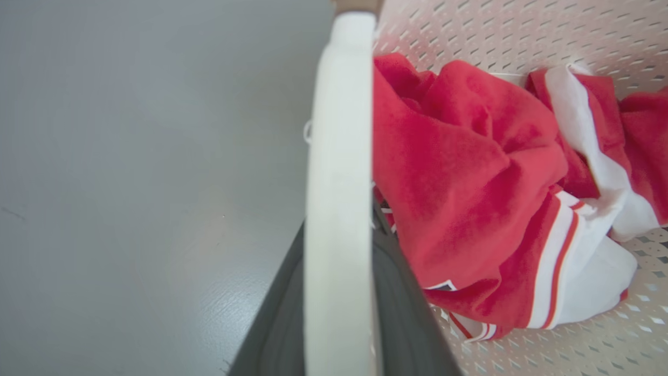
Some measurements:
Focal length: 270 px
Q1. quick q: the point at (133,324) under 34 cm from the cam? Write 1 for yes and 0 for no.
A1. 1

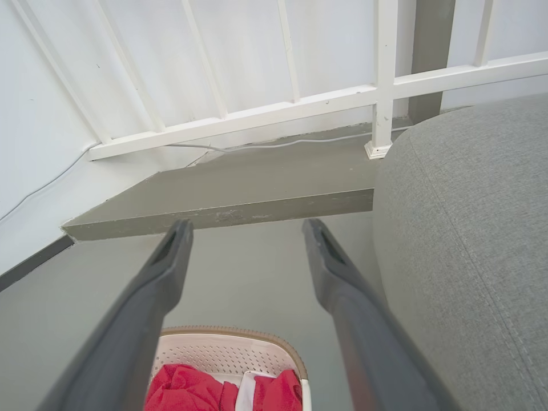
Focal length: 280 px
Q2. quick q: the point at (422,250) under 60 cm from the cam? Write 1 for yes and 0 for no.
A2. 1

